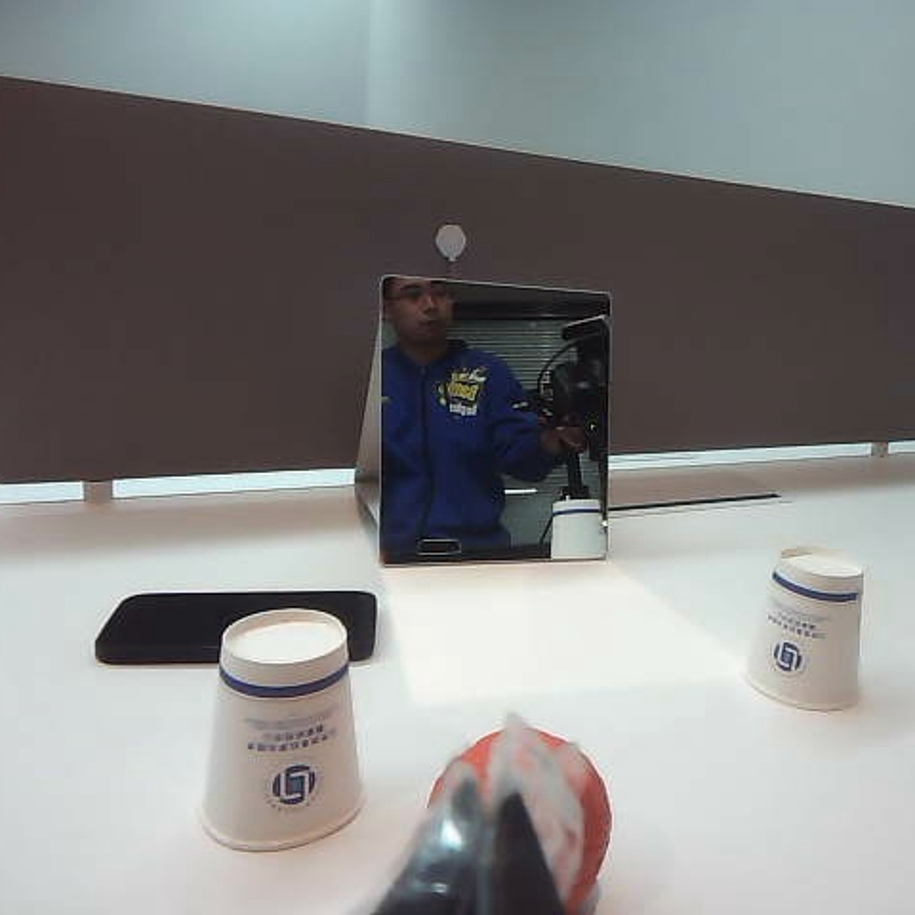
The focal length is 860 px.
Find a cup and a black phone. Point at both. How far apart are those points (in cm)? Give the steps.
Cup: at (283, 786), depth ≈ 37.4 cm
Black phone: at (153, 628), depth ≈ 53.8 cm
Gap across the image ≈ 13.9 cm
Depth gap = 53.8 - 37.4 = 16.4 cm
Distance = sqrt(gap across the image^2 + depth gap^2) = sqrt(13.9^2 + 16.4^2) = 21.5 cm
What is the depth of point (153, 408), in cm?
76.3
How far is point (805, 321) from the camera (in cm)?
110.3
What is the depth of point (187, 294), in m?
0.748
